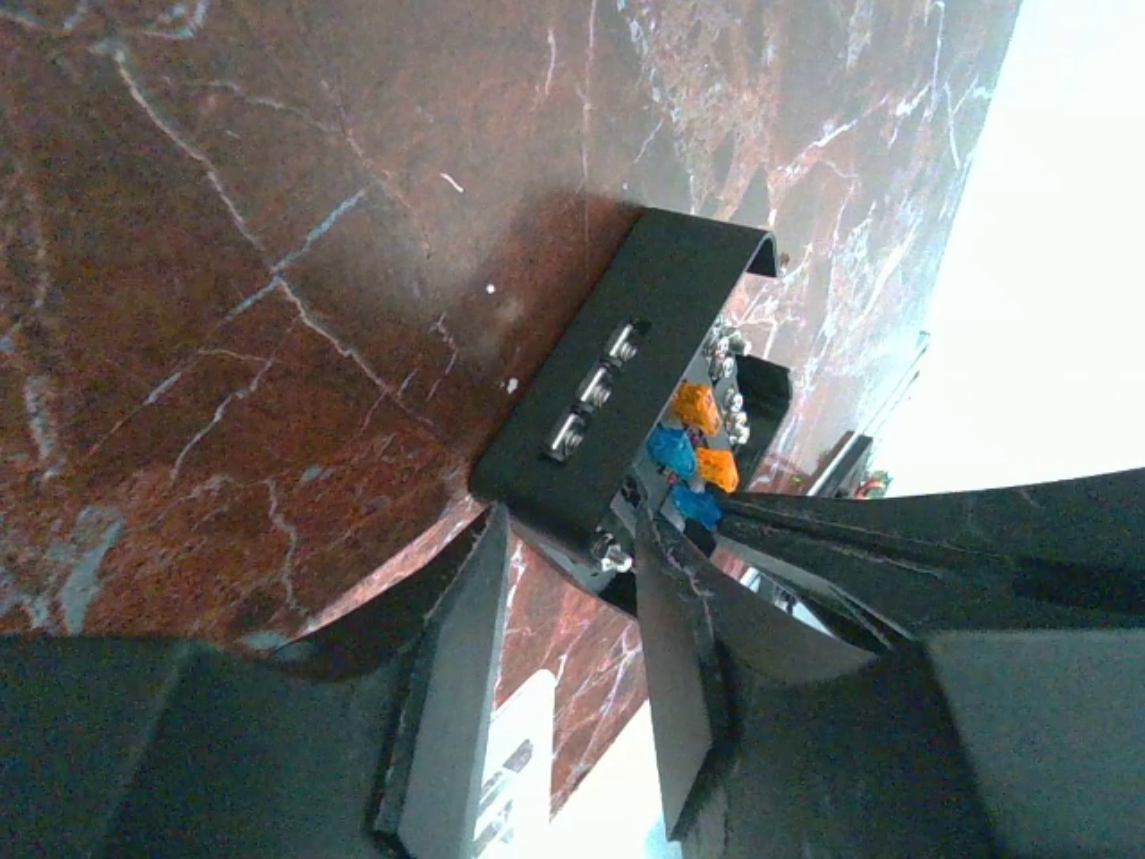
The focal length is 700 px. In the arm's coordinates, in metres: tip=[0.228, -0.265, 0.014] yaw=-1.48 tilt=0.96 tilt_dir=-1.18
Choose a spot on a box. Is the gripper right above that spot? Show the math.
Box: at (627, 342)
Spot straight below the gripper: (545, 515)
Offset right in the image ≈ 0.031 m
Offset up in the image ≈ 0.027 m
Image right, in the arm's axes = (cos(yaw), sin(yaw)) = (cos(-1.48), sin(-1.48)) = (0.091, -0.996)
Image up, in the arm's axes = (-sin(yaw), cos(yaw)) = (0.996, 0.091)
Move = offset right × image right + offset up × image up = 0.031 × (0.091, -0.996) + 0.027 × (0.996, 0.091) = (0.030, -0.028) m
Target = tip + move = (0.228, -0.265) + (0.030, -0.028) = (0.258, -0.293) m
Distance to move = √(0.030² + (-0.028)²) = 0.041 m
Lined up (within 0.02 m)? 0.041 ≥ 0.02, so no
